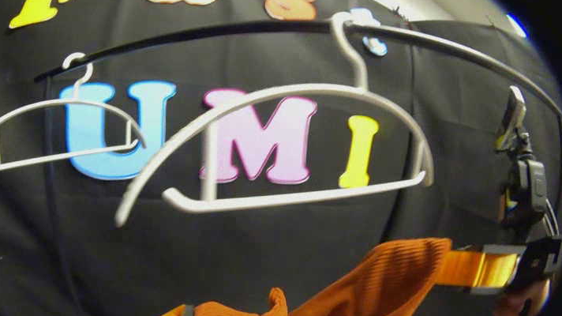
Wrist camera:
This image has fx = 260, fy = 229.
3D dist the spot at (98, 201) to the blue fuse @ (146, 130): not found
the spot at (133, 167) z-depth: 0.593 meters
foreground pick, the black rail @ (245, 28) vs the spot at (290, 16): the black rail @ (245, 28)
